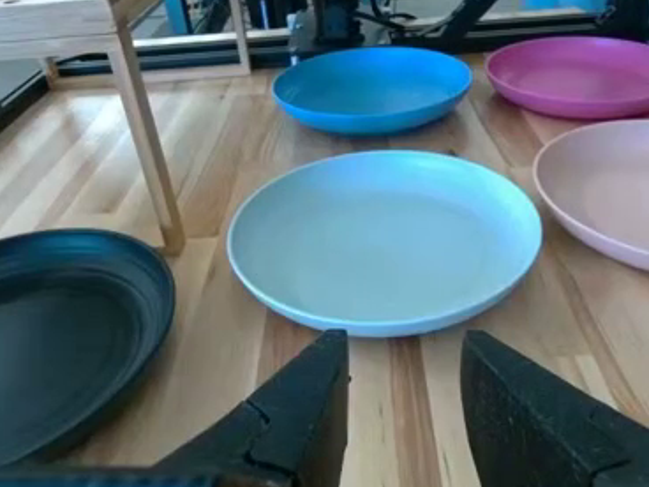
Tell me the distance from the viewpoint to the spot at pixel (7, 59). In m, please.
About 0.33 m

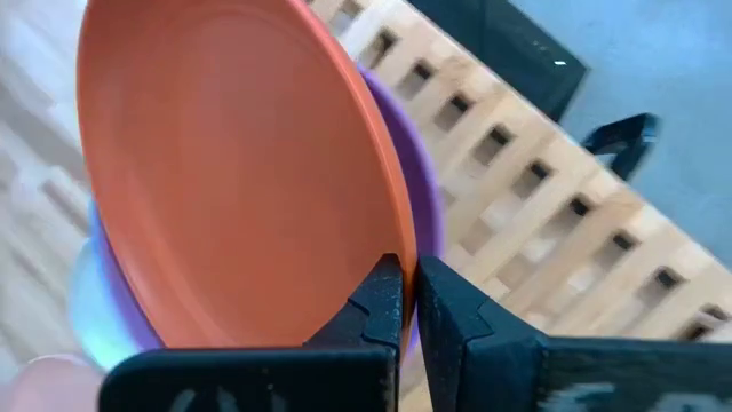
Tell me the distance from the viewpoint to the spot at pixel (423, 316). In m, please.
About 0.09 m

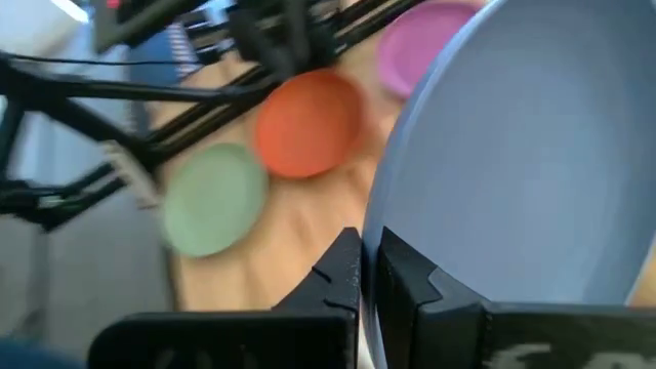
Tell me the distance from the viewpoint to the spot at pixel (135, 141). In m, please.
About 0.61 m

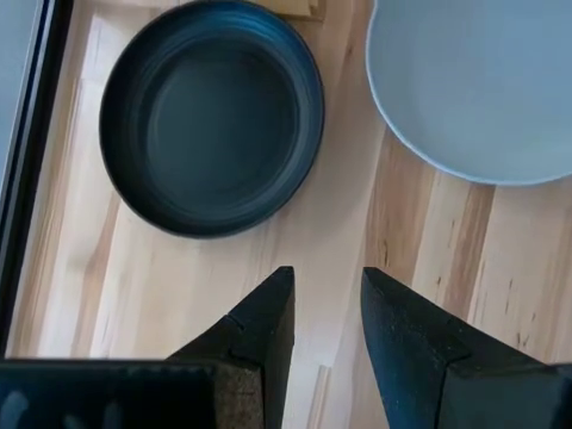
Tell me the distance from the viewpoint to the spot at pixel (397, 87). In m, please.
About 0.29 m

